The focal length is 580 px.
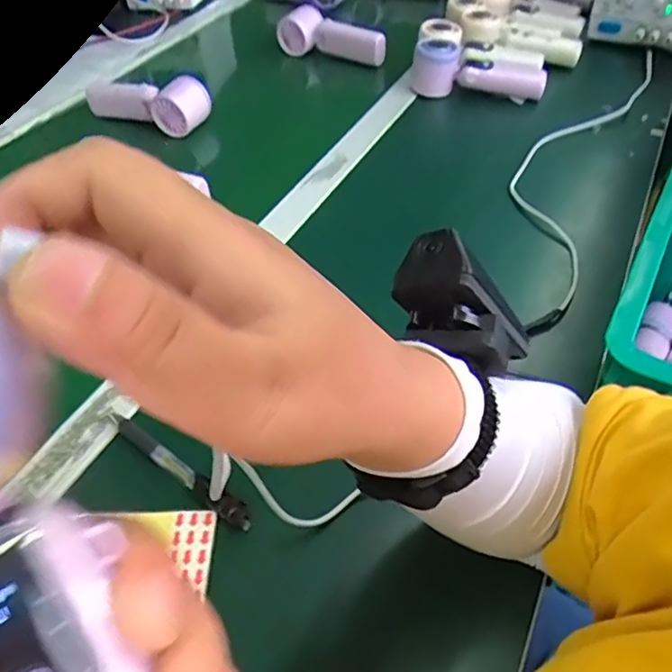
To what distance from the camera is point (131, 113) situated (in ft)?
2.468

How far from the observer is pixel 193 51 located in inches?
42.96

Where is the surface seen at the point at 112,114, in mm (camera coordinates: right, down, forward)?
(-295, -292, 763)

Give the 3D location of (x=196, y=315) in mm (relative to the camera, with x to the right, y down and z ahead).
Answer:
(-29, -4, 120)

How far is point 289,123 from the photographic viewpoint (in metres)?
1.015

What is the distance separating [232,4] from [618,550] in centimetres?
114.0

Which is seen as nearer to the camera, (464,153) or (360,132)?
(360,132)

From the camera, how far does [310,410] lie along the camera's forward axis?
139 millimetres

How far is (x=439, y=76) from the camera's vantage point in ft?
2.484

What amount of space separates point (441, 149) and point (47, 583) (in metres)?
0.792

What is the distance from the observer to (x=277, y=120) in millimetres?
1023

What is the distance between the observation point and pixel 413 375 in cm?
17.5

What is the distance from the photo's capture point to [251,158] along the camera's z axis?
1.113m

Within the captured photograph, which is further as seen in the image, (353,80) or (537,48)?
(353,80)

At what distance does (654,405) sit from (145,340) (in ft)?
0.809

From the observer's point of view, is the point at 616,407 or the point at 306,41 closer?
the point at 616,407

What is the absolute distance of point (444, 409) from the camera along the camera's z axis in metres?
0.186

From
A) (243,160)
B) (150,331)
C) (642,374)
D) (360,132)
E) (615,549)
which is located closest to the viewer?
(150,331)

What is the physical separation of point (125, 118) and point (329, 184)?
1.042 feet

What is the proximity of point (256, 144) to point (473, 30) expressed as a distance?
17.35 inches

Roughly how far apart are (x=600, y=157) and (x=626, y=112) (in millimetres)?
74

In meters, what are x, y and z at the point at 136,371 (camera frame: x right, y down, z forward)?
(-0.039, 0.007, 0.112)

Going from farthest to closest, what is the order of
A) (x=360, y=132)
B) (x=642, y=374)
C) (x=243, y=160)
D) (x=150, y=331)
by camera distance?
(x=243, y=160) → (x=360, y=132) → (x=642, y=374) → (x=150, y=331)
